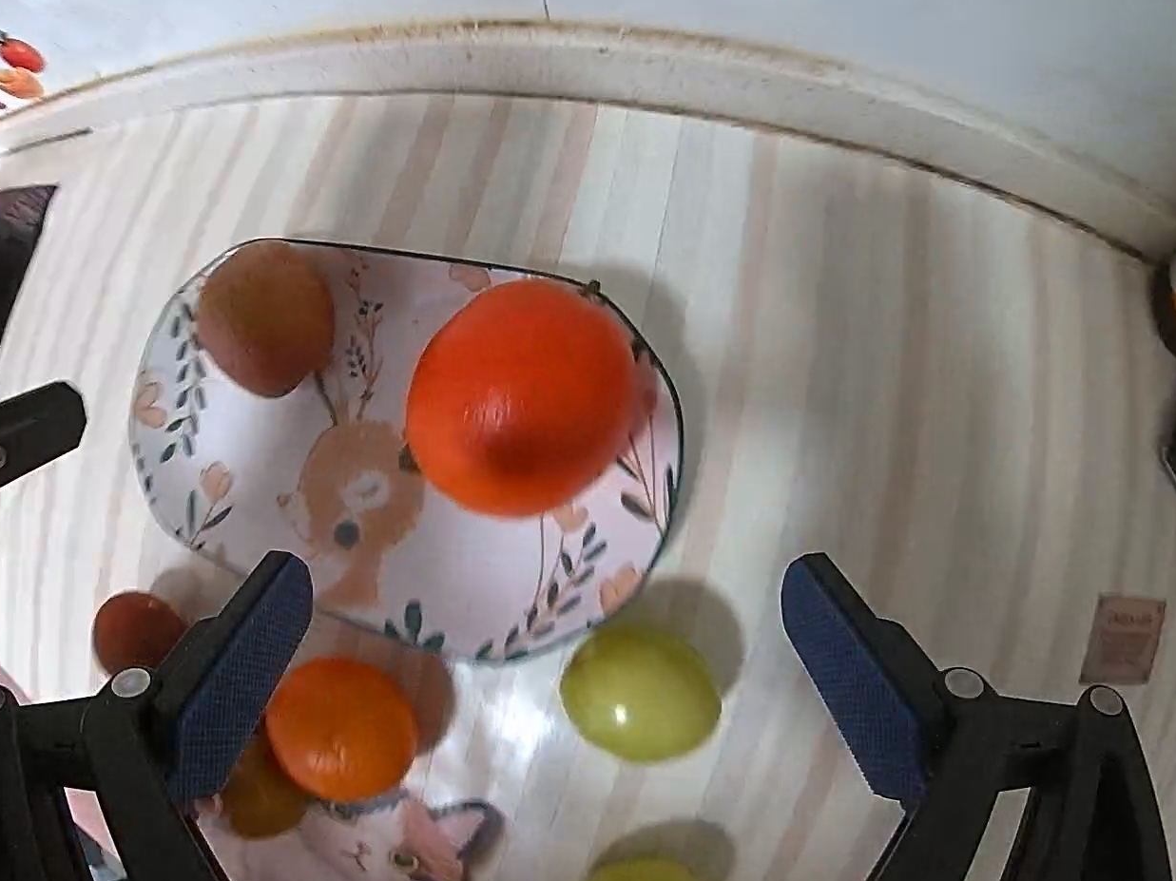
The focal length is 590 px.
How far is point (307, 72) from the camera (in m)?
0.303
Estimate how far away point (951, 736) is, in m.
0.052
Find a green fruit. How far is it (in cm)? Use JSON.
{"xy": [641, 696], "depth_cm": 18.3}
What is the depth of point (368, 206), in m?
0.297
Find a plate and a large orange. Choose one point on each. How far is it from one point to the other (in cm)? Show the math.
Plate: pixel (313, 473), depth: about 26.2 cm
Large orange: pixel (525, 392), depth: about 18.0 cm
Offset in the image plane: about 11.0 cm
Depth offset = 26.2 - 18.0 = 8.2 cm
Distance = sqrt(offset in the image plane^2 + depth offset^2) = sqrt(11.0^2 + 8.2^2) = 13.7 cm
